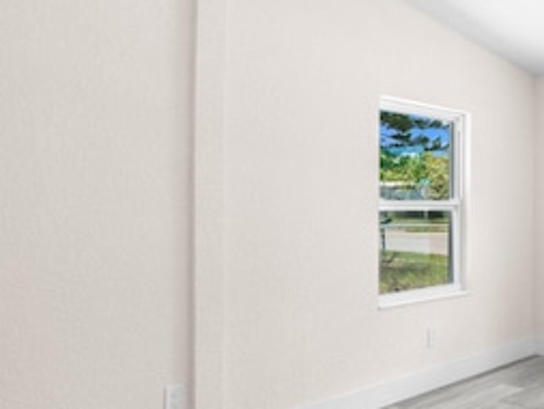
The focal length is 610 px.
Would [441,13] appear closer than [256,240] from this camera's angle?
No

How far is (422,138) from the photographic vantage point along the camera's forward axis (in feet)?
13.4

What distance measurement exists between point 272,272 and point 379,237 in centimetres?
83

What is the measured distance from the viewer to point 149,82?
286 cm

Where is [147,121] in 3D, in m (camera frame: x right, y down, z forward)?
(-0.50, -0.36, 2.86)

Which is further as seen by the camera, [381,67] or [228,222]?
[381,67]

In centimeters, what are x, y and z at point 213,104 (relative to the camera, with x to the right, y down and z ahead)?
(-23, -47, 299)

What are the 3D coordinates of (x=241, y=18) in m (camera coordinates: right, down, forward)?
(-0.11, -0.92, 3.11)

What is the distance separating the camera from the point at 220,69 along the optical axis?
300 cm

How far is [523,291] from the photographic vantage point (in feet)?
15.1

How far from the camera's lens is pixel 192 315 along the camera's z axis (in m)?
2.95

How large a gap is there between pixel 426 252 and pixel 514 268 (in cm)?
97

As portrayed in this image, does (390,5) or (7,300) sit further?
(390,5)

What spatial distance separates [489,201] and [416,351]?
4.21 feet

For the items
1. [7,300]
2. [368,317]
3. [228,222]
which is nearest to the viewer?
[7,300]

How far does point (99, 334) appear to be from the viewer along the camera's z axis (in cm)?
275

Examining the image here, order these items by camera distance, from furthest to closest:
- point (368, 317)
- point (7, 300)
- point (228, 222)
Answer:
point (368, 317), point (228, 222), point (7, 300)

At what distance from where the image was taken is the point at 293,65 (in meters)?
3.28

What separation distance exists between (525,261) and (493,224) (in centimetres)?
56

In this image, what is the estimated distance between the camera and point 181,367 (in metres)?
2.95

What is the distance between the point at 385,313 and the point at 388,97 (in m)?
1.35

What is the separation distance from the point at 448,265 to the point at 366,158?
1.18 m

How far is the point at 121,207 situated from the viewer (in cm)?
279
